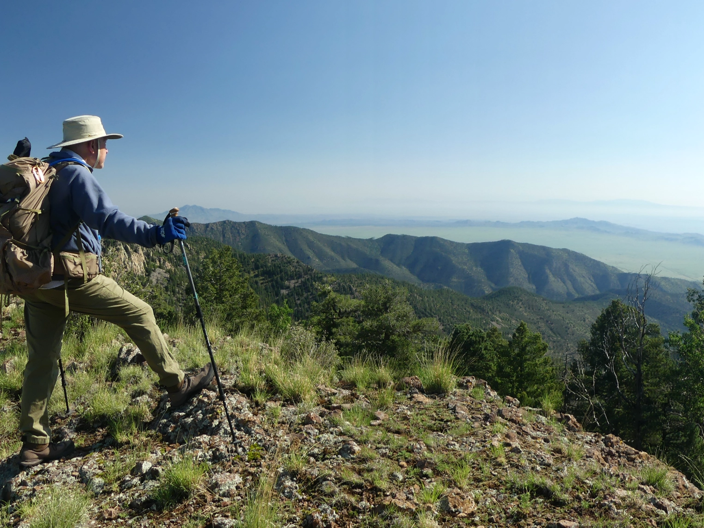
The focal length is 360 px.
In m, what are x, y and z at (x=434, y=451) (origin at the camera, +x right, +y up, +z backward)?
(0.74, -1.69, -3.23)

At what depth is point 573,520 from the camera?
97.4 inches

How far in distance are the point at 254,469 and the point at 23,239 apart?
98.3 inches

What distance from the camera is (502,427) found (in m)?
3.73

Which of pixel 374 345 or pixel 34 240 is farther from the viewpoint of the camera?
pixel 374 345

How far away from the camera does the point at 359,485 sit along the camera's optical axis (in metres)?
2.71

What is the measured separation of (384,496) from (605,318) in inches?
1328

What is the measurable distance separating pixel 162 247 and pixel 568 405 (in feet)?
112

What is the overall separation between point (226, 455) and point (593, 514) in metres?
2.81

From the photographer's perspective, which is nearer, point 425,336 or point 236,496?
point 236,496

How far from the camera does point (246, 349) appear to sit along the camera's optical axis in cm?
533

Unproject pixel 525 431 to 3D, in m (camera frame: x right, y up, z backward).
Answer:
(1.85, -1.79, -3.86)

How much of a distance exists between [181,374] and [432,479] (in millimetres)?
2526

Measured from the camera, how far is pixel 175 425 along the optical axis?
3456 mm

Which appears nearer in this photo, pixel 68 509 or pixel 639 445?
pixel 68 509

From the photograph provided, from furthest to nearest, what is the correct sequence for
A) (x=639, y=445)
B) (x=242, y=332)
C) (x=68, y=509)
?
1. (x=639, y=445)
2. (x=242, y=332)
3. (x=68, y=509)

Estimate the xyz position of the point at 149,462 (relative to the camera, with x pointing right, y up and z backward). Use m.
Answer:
(-1.65, -1.62, -2.89)

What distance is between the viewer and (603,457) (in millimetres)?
3544

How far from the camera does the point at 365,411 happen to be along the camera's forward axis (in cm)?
394

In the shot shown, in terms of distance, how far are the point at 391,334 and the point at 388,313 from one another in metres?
1.57

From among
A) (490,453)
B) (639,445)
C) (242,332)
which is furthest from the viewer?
(639,445)

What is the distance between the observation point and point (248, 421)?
134 inches

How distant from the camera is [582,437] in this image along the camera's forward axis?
4.02m
